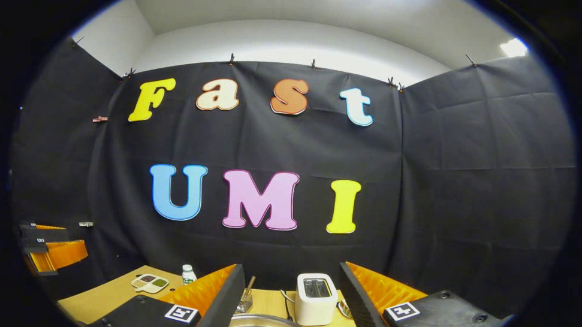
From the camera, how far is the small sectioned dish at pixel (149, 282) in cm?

53.5 centimeters

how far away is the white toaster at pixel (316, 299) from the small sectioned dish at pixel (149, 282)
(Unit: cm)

75.3 centimeters

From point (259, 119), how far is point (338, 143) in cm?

46.0 centimeters

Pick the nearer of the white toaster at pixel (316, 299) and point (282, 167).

the white toaster at pixel (316, 299)

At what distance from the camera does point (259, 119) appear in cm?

104.3 centimeters

